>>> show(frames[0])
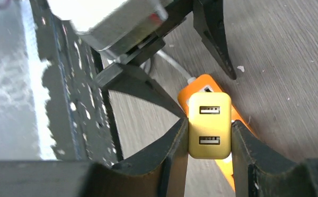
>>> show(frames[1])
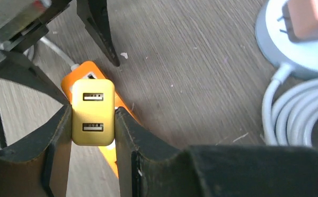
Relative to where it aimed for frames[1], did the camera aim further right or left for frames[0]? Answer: left
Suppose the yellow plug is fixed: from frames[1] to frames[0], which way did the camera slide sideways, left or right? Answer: left
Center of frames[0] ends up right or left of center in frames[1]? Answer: left
